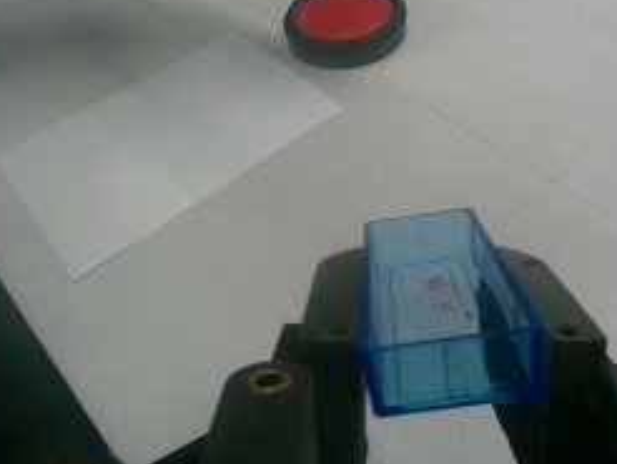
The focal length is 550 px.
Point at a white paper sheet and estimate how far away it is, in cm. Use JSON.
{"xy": [144, 154], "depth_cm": 26.9}
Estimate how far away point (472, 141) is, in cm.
25.7
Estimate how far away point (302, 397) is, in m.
0.069
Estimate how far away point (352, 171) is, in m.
0.252
